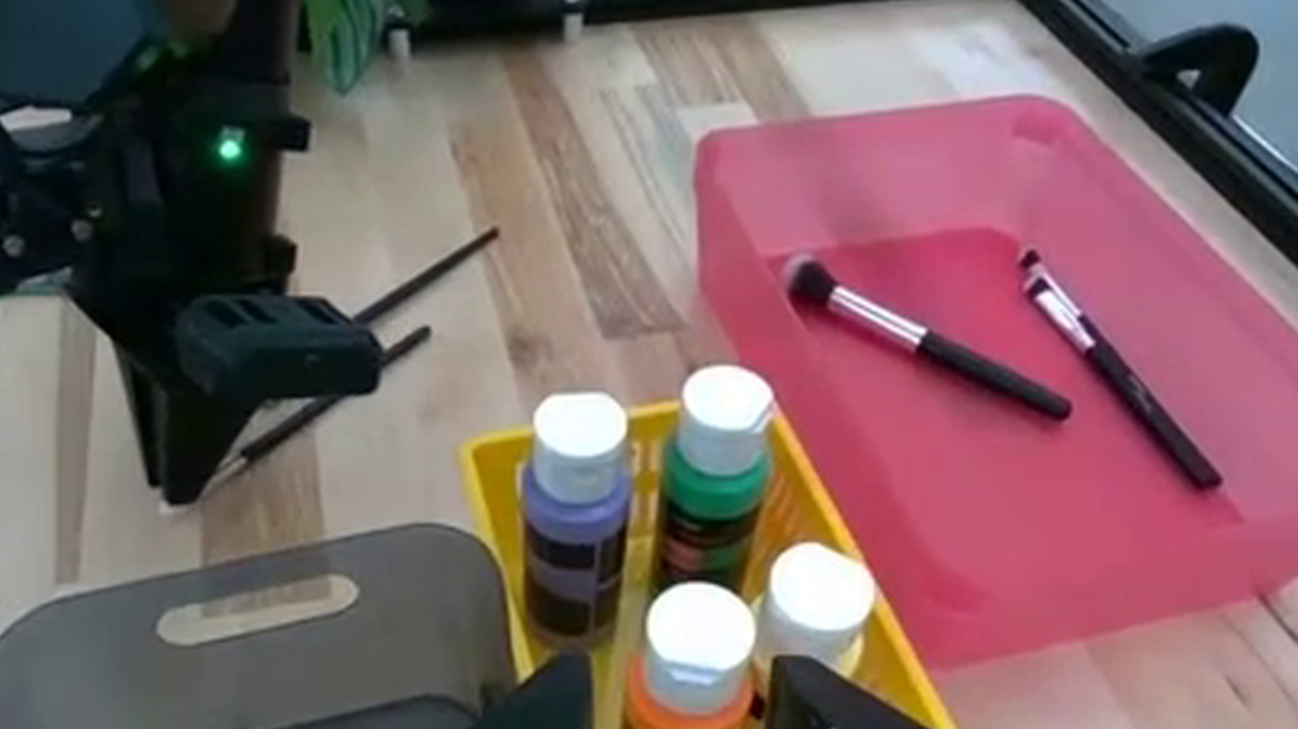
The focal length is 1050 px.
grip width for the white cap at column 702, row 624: 26 millimeters.
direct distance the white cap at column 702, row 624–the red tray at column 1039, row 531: 218 millimeters.
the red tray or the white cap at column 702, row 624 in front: The white cap.
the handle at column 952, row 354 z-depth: 459 millimeters.
